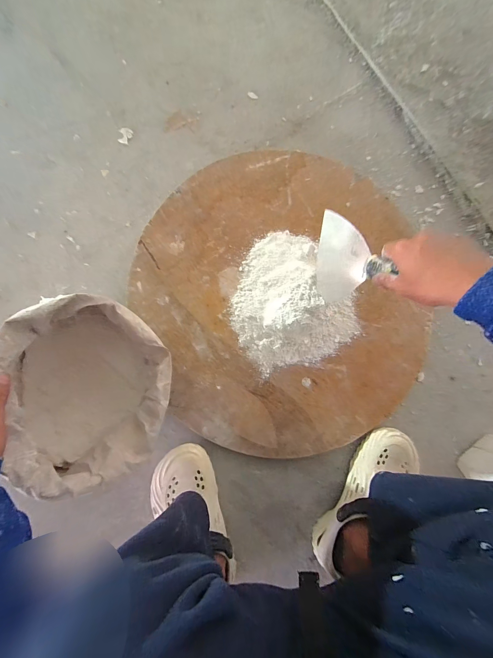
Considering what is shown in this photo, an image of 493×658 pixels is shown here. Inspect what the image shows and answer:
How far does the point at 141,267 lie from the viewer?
0.536 m

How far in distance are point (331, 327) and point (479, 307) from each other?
29.5cm

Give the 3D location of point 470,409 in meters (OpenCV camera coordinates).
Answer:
(0.446, 0.161, 0.557)

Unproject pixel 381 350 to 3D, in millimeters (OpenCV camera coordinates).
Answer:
(263, 41, 544)

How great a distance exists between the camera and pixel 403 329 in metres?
0.545

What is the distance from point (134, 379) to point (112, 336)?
8.2 centimetres

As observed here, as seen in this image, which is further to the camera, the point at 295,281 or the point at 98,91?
the point at 98,91

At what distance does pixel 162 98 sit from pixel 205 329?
1.627 feet

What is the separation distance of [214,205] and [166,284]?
185mm

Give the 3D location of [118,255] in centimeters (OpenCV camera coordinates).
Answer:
(-25.6, -14.7, 55.9)

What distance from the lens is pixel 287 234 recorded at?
0.547 meters

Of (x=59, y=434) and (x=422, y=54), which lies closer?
(x=59, y=434)

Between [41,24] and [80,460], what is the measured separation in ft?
2.847

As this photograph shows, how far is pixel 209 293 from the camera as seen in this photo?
1.767ft

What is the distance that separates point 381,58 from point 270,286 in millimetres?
562

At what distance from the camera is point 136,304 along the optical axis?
20.82 inches

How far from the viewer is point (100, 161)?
57.1 centimetres

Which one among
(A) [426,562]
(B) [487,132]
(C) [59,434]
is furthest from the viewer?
(B) [487,132]

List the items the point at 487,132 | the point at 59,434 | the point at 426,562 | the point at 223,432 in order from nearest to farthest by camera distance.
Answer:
1. the point at 426,562
2. the point at 59,434
3. the point at 223,432
4. the point at 487,132

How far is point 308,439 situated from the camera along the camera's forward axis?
1.718ft

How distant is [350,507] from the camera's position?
0.465m

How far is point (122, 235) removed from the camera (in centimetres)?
56.2
